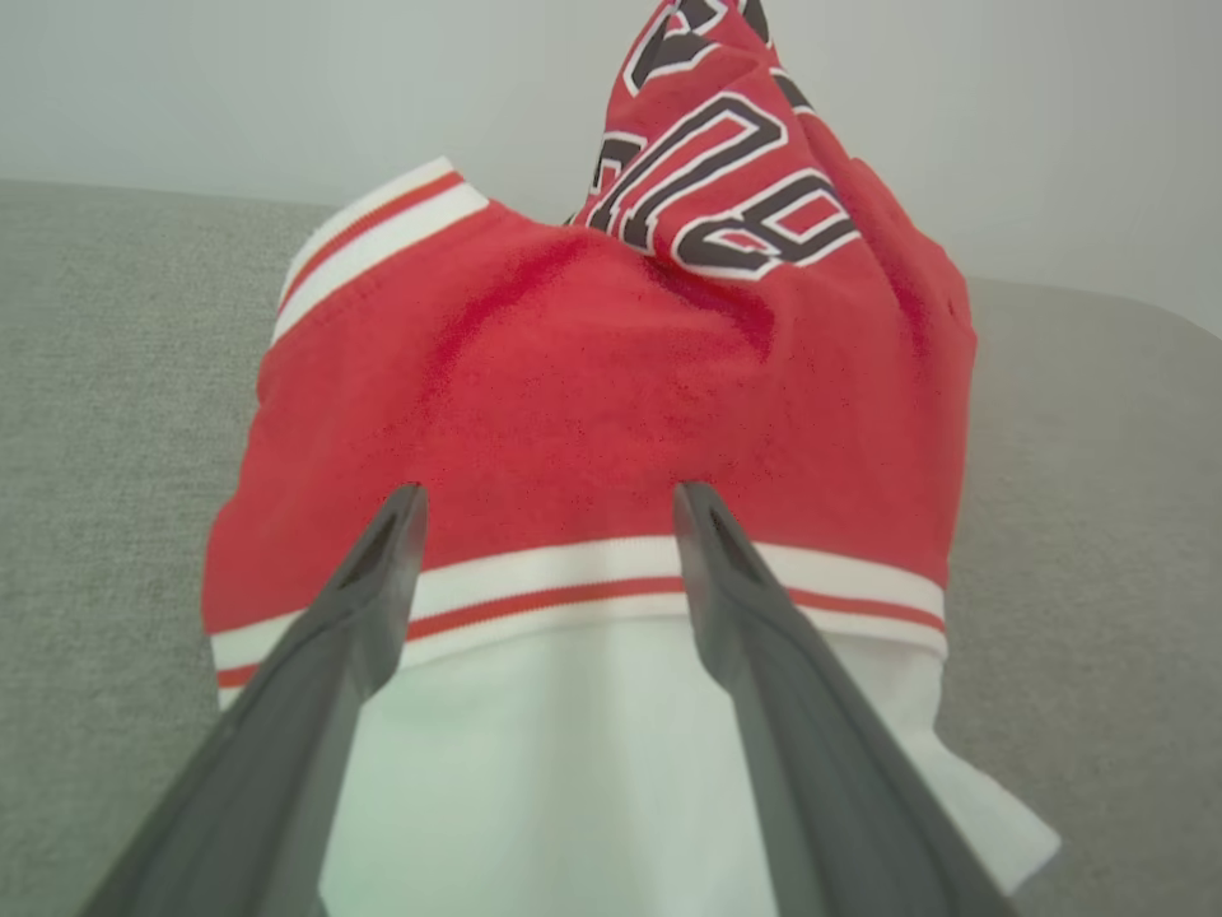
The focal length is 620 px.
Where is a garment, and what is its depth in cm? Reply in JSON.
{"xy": [712, 335], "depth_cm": 13.8}
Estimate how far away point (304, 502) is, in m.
0.120
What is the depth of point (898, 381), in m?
0.149
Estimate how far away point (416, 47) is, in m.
0.363
